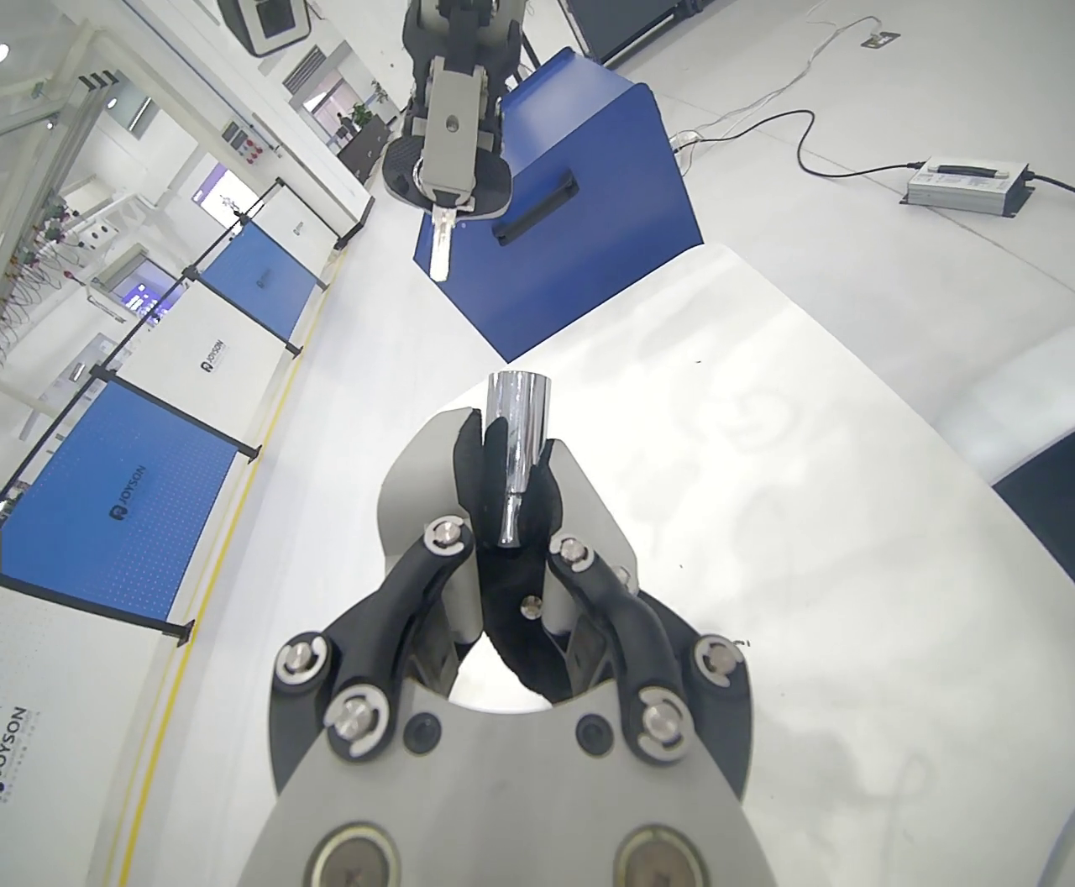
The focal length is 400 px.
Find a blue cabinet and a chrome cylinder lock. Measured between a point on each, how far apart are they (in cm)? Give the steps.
Blue cabinet: pixel (587, 212), depth ≈ 60.3 cm
Chrome cylinder lock: pixel (519, 442), depth ≈ 11.6 cm
Difference across the image ≈ 37.8 cm
Depth difference = 60.3 - 11.6 = 48.7 cm
Distance = √(difference across the image² + depth difference²) = √(37.8² + 48.7²) = 61.6 cm
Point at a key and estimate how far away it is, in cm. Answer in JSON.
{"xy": [440, 244], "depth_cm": 17.6}
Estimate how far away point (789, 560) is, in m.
0.320
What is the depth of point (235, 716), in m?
1.619
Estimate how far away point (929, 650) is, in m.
0.242
